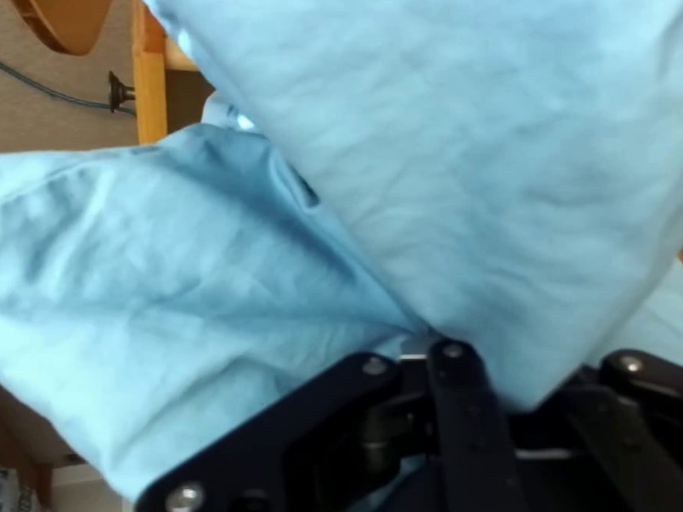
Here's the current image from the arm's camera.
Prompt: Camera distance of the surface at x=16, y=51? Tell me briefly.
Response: 1070 millimetres from the camera.

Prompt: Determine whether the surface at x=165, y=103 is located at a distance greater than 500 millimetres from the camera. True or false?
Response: false

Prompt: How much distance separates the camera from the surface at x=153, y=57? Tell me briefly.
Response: It's about 351 millimetres away.

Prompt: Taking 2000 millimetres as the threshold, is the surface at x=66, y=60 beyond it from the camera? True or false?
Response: false

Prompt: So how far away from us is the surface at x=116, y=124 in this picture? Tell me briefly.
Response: 1242 millimetres from the camera.

